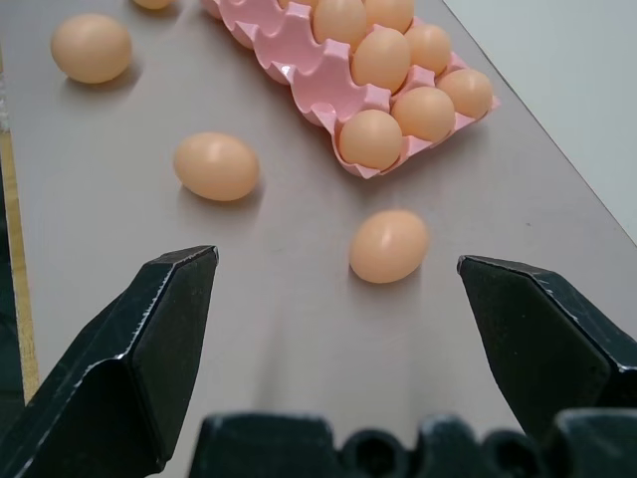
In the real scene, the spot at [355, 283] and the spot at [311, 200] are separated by 60 mm, point to point.
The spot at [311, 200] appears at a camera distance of 246 mm.
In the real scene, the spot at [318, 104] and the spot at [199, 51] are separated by 107 mm, point to point.
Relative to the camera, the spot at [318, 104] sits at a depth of 262 mm.
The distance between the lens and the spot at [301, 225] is 235 mm.
